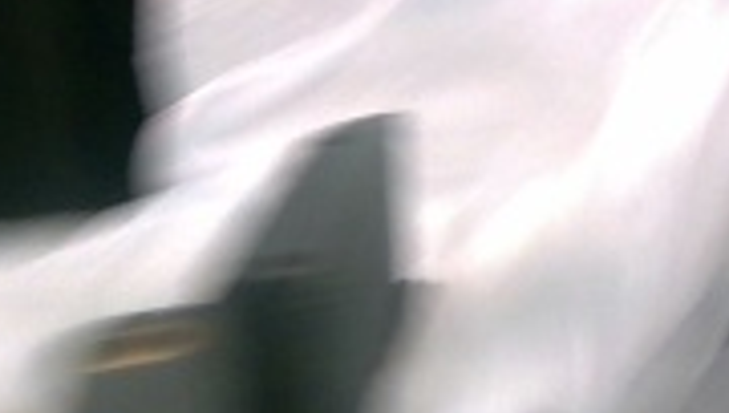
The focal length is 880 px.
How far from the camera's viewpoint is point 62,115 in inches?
64.75

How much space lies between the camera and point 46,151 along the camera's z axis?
5.501 ft

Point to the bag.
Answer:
(548,127)

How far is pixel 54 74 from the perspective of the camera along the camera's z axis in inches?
63.55

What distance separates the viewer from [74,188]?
172.2 cm
